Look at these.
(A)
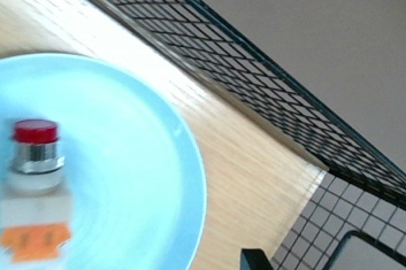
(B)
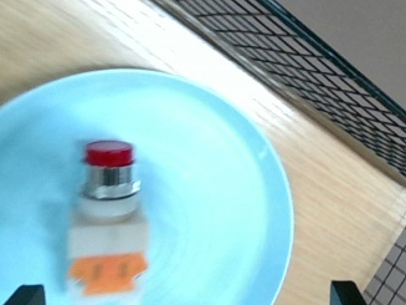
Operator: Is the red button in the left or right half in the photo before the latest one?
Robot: Left
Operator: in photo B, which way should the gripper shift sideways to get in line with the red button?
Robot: Left
